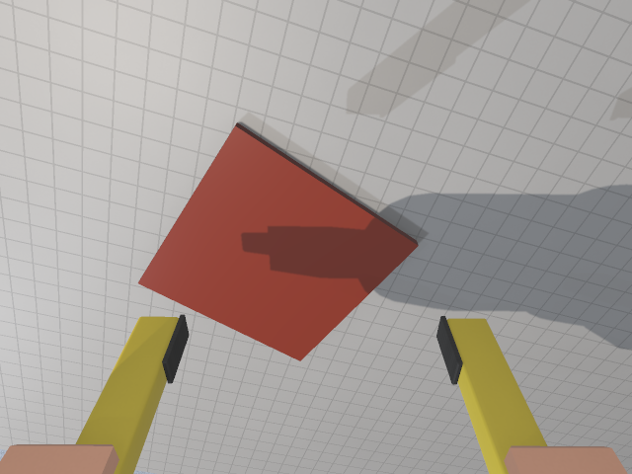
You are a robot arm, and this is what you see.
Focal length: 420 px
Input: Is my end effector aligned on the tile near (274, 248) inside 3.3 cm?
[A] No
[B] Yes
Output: B
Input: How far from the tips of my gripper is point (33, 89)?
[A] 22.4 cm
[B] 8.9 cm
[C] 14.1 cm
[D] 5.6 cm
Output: C
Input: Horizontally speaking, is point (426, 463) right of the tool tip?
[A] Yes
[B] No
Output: A
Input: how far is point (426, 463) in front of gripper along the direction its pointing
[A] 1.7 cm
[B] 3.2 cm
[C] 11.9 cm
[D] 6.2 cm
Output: D
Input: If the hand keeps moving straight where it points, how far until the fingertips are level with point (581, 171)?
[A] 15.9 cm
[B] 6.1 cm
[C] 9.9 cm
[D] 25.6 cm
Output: B
